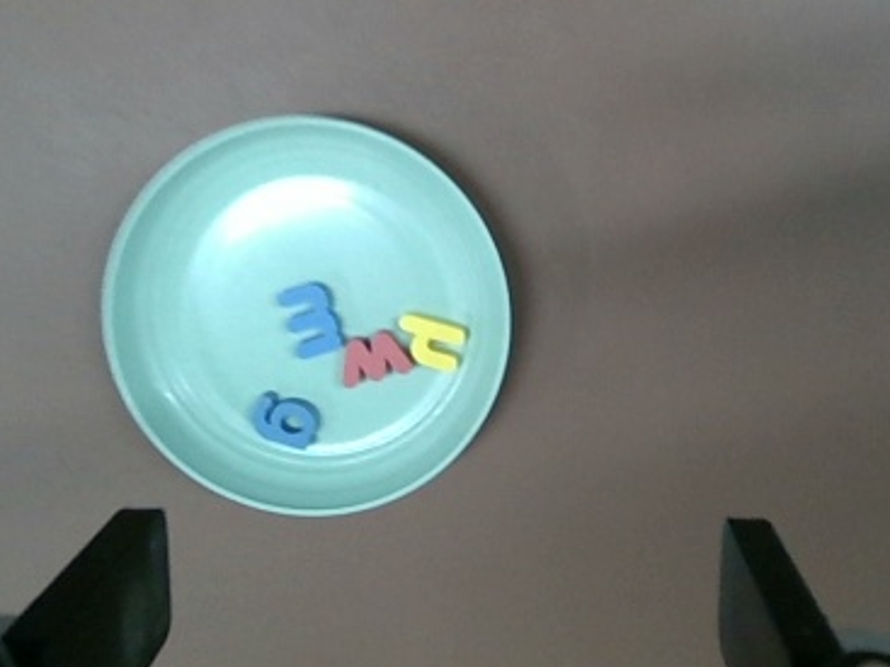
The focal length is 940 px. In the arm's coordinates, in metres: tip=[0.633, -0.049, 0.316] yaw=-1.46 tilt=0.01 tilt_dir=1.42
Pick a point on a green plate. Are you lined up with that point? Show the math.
Green plate: at (282, 204)
Going straight down, the gripper lands at: (493, 285)
Gap right in the image ~ -0.106 m
Gap up in the image ~ 0.040 m
Image right, in the arm's axes = (cos(yaw), sin(yaw)) = (cos(-1.46), sin(-1.46)) = (0.111, -0.994)
Image up, in the arm's axes = (-sin(yaw), cos(yaw)) = (0.994, 0.111)
Move = gap right * image right + gap up * image up = -0.106 * (0.111, -0.994) + 0.040 * (0.994, 0.111) = (0.028, 0.110) m
Goal = tip + move = (0.633, -0.049) + (0.028, 0.110) = (0.661, 0.061) m
Length of the move = sqrt(0.028**2 + 0.110**2) = 0.114 m
Lined up (within 0.02 m)? 0.114 >= 0.02, so no
